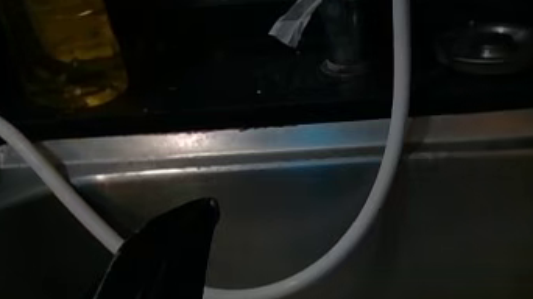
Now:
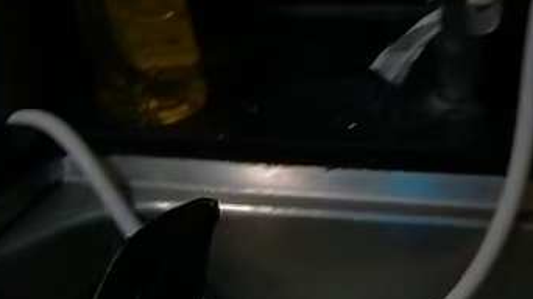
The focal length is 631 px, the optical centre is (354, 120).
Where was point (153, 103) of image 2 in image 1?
[78, 90]
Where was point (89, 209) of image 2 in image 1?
[30, 187]
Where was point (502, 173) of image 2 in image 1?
[388, 115]
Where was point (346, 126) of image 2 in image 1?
[255, 93]
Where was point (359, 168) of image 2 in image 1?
[269, 126]
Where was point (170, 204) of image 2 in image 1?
[106, 178]
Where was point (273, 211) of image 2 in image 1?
[198, 170]
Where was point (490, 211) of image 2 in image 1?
[381, 147]
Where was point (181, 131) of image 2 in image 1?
[106, 111]
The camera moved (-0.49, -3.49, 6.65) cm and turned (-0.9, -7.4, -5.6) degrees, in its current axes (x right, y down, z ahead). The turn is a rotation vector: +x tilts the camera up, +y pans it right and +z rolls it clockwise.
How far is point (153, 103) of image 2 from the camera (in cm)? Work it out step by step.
Match in image 1: (78, 90)
Lens distortion: small
Without the rotation = (78, 90) rotated by (0.9, 7.4, 5.6) degrees = (174, 60)
Shift in y = 60 − 103 = -43 px
Pixels from centre = 60 − 120 = -60 px
Depth = (focal length × move down − pixels from centre × move ahead) / shift = (631 × (-3.49) − (-60) × 6.65) / (-43) = (-2202.19 − (-399)) / (-43) = -1803.19 / (-43) = 41.9 cm
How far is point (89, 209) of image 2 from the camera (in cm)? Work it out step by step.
Match in image 1: (30, 187)
Lens distortion: small
Without the rotation = (30, 187) rotated by (0.9, 7.4, 5.6) degrees = (123, 147)
Shift in y = 147 − 209 = -62 px
Pixels from centre = 147 − 120 = 27 px
Depth = (focal length × move down − pixels from centre × move ahead) / shift = (631 × (-3.49) − 27 × 6.65) / (-62) = (-2202.19 − 179.55) / (-62) = -2381.74 / (-62) = 38.4 cm
